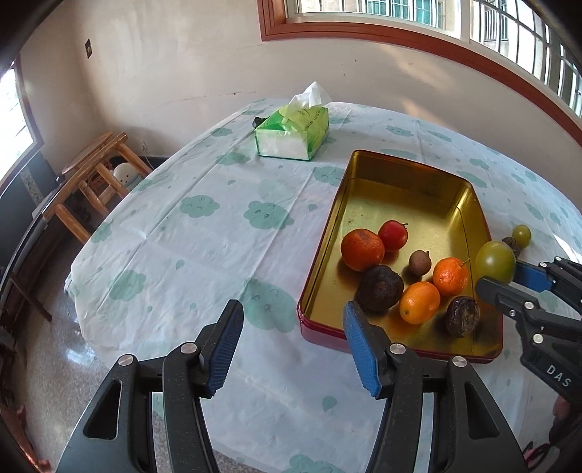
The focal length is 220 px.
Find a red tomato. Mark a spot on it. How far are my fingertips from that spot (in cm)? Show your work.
Where the fingertips would meet: pixel (291, 304), depth ≈ 13.1 cm
Red tomato: pixel (393, 235), depth ≈ 20.9 cm
Ahead = object depth - fingertip depth = 20.9 - 13.1 = 7.8 cm
Right of the fingertips ≈ 10.2 cm
Down from the fingertips ≈ -4.5 cm
Distance = sqrt(ahead^2 + right^2 + down^2) = sqrt(7.8^2 + 10.2^2 + (-4.5)^2) = 13.6 cm
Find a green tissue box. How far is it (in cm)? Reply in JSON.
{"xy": [293, 132], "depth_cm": 31.3}
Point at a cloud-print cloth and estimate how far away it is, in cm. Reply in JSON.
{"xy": [204, 225], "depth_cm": 27.1}
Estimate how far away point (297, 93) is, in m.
0.754
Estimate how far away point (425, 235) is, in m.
0.236
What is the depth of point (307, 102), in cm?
32.4
